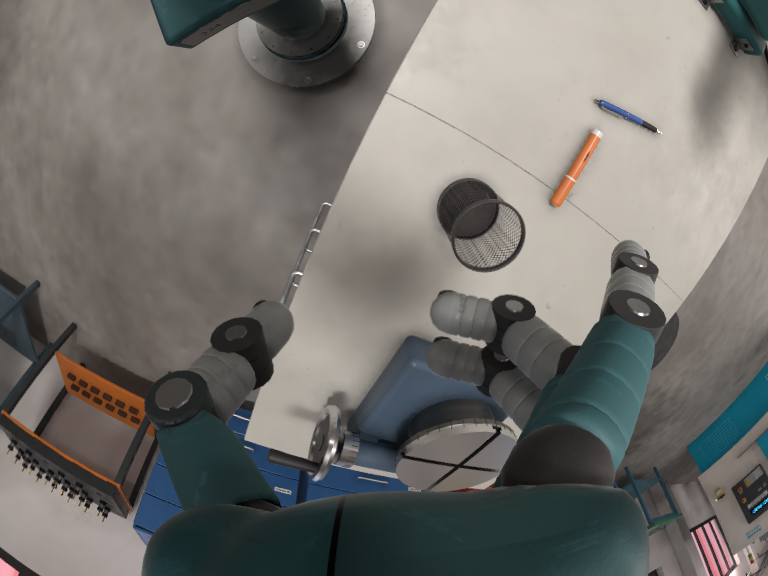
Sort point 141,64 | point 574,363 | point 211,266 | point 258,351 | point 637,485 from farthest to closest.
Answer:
point 637,485 > point 211,266 > point 141,64 > point 258,351 > point 574,363

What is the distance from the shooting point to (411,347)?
19.54 inches

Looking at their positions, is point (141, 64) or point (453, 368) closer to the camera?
point (453, 368)

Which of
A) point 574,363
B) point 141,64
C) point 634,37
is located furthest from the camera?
point 141,64

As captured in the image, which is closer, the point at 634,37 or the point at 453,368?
the point at 453,368

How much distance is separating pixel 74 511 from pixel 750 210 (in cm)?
457.8

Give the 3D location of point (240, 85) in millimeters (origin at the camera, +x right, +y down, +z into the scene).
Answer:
(-523, -738, 1009)

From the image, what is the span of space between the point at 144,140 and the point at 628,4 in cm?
157.2

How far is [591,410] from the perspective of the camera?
45 millimetres

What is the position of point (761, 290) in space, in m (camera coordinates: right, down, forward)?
(3.220, 0.021, 1.595)

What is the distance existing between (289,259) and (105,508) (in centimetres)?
174.9

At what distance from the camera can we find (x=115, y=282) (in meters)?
1.421

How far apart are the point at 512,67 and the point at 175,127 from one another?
4.203 feet

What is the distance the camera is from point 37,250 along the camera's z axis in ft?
4.195

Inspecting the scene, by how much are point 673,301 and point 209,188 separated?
1.534 meters

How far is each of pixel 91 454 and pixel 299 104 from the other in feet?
7.696

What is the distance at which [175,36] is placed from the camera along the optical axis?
31.4 centimetres

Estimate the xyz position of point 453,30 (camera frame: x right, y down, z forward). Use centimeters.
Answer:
(7.9, -29.2, 30.3)

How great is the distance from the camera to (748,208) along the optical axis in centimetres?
123.6

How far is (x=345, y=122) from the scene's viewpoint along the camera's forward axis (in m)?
1.112

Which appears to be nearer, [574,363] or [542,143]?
[574,363]

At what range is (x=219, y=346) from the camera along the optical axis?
109mm

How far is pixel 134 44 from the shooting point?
0.847m
